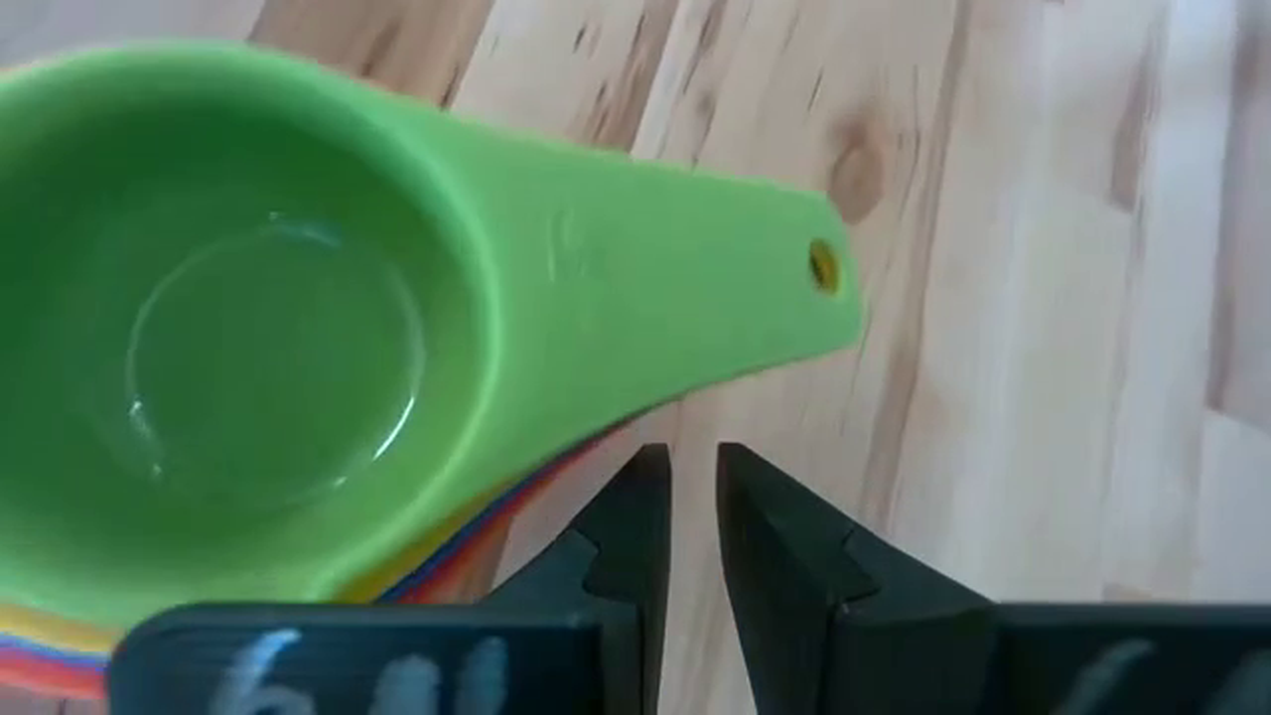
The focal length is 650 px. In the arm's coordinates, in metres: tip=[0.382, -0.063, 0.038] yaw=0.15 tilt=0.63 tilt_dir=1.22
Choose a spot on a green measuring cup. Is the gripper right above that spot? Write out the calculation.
Green measuring cup: at (350, 294)
Where the gripper would land: (619, 481)
Offset right in the picture ≈ -0.057 m
Offset up in the picture ≈ 0.027 m
Picture right, in the arm's axes = (cos(yaw), sin(yaw)) = (cos(0.15), sin(0.15)) = (0.989, 0.149)
Picture up, in the arm's axes = (-sin(yaw), cos(yaw)) = (-0.149, 0.989)
Move = offset right · picture right + offset up · picture up = -0.057 · (0.989, 0.149) + 0.027 · (-0.149, 0.989) = (-0.060, 0.018) m
Goal = tip + move = (0.382, -0.063) + (-0.060, 0.018) = (0.322, -0.045) m
Distance to move = √((-0.060)² + 0.018²) = 0.063 m
Lined up (within 0.02 m)? 0.063 ≥ 0.02, so no
